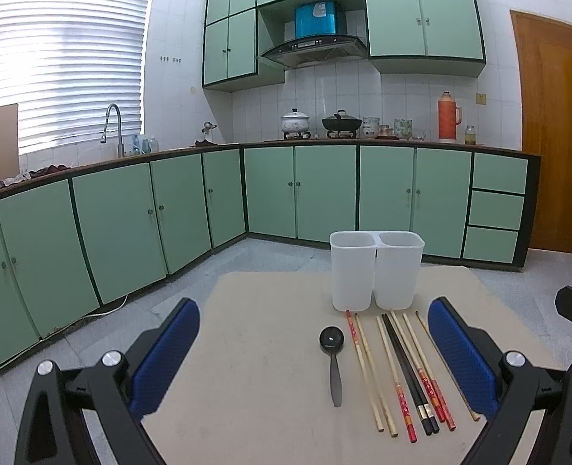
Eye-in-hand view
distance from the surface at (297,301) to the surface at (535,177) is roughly 65 inches
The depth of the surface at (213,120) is 98 inches.
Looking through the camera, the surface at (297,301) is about 19 inches away.
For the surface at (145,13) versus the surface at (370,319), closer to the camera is the surface at (370,319).
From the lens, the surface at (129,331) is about 45 inches away.
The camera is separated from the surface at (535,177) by 44 inches.
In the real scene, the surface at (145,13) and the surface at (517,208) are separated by 121 inches, point to point.
